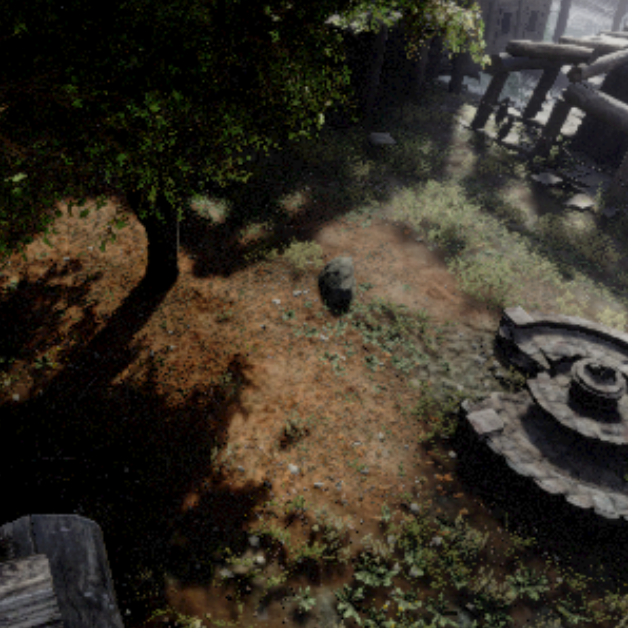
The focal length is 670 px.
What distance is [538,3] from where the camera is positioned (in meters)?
26.9

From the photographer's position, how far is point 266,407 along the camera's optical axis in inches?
395

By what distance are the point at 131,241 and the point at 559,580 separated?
8.63 m

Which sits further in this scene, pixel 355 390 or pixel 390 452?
pixel 355 390

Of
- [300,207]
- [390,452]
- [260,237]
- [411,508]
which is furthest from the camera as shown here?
[300,207]

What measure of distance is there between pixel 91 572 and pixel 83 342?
789 centimetres

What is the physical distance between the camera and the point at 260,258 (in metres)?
12.7

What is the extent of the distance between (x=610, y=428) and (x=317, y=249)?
19.4 feet

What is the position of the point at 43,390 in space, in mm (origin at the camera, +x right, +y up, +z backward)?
(-3677, -969, -9690)

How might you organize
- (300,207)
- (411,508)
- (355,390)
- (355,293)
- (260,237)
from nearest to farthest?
(411,508)
(355,390)
(355,293)
(260,237)
(300,207)

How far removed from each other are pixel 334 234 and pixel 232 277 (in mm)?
2619

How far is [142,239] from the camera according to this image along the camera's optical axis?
12.6 meters

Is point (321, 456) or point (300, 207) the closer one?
point (321, 456)

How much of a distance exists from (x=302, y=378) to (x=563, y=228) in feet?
25.4

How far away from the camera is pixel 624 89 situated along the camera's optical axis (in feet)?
55.3

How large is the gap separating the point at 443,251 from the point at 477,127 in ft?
21.3

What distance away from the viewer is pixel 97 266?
11781 mm

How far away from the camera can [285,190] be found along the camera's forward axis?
582 inches

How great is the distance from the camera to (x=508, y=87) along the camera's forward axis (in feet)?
90.3

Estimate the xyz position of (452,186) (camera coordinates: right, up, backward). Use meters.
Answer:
(3.40, 3.16, -16.19)

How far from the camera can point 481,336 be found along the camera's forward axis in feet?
39.4

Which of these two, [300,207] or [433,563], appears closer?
[433,563]

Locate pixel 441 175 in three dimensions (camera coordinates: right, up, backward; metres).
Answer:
(3.22, 3.51, -16.59)
